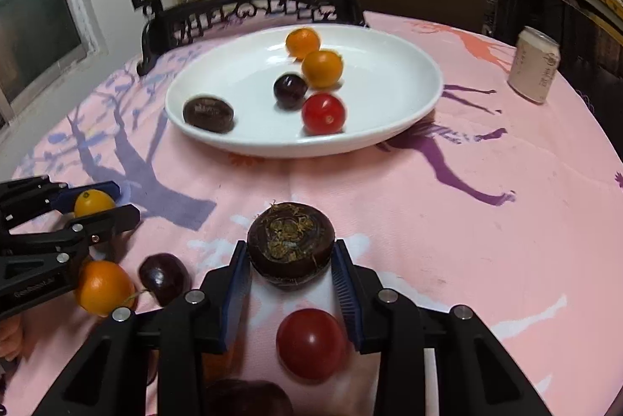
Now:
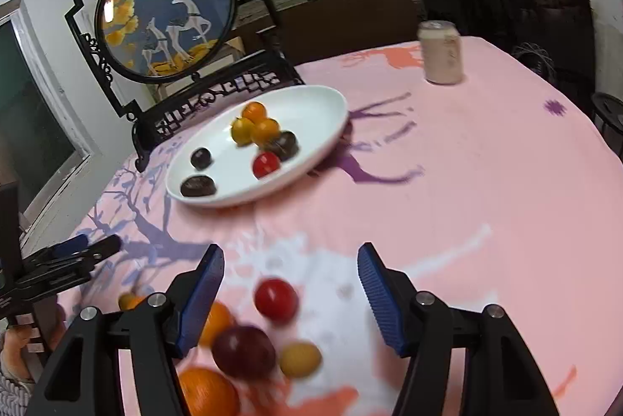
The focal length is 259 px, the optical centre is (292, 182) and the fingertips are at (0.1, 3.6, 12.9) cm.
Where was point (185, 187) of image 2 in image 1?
[191, 109]
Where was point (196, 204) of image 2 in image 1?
[202, 139]
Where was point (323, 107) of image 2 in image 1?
[405, 68]
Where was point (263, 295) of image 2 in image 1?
[296, 338]
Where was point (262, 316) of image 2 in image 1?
[284, 367]
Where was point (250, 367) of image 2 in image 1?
out of view
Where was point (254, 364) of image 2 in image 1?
out of view
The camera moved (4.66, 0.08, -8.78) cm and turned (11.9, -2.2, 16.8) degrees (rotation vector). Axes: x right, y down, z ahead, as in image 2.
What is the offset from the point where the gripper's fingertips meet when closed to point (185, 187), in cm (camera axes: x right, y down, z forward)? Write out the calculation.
Match in image 1: (191, 109)
Lens distortion: too large to triangulate
Estimated depth: about 27.5 cm
Right of the camera: about -12.2 cm
Down from the camera: about 0.6 cm
From the fingertips = (right, down, depth) - fingertips = (-12.2, 0.6, 27.5) - (0.1, 3.6, 12.9) = (-12.3, -3.0, 14.6) cm
If I closed now, would that point be between the fingertips? no
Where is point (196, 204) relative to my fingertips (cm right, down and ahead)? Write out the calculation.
Match in image 1: (202, 139)
Lens distortion: too large to triangulate
Estimated depth: about 24.6 cm
Right of the camera: about -9.6 cm
Down from the camera: about 2.1 cm
From the fingertips = (right, down, depth) - fingertips = (-9.6, 2.1, 24.6) - (0.1, 3.6, 12.9) = (-9.7, -1.5, 11.7) cm
If I closed now, would that point be between the fingertips? no
